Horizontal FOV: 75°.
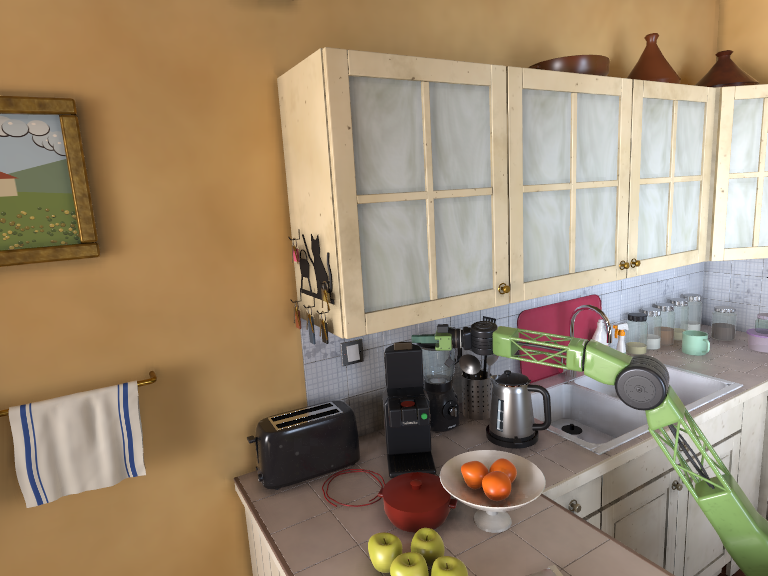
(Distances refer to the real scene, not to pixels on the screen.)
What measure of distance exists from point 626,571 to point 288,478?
0.934 metres

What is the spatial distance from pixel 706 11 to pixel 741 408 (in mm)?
2027

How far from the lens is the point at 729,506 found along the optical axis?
1.257 meters

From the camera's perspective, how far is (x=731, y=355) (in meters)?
2.423

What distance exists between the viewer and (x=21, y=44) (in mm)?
1192

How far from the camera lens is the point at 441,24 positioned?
1784mm

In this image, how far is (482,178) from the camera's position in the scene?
153.6 centimetres

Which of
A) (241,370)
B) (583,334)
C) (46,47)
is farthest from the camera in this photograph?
(583,334)

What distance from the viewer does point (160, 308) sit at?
4.682ft

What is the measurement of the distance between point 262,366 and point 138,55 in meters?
0.953

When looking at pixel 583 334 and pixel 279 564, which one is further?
pixel 583 334

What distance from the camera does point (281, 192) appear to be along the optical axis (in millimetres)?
1564

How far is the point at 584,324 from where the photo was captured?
2.380 m

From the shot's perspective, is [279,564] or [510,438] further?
[510,438]

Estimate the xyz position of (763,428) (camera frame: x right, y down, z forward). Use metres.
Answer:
(1.680, 0.622, 2.198)

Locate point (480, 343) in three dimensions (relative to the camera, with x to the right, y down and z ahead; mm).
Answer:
(304, 175, 1562)

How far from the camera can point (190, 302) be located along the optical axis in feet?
4.813

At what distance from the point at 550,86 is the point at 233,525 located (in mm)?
1769

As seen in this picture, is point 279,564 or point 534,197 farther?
point 534,197

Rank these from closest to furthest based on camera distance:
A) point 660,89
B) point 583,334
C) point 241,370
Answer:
point 241,370 → point 660,89 → point 583,334

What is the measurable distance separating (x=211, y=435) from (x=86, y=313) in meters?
0.518

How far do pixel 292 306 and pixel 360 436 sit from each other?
56.6cm

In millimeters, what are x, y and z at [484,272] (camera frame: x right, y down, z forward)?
(322, -50, 1590)
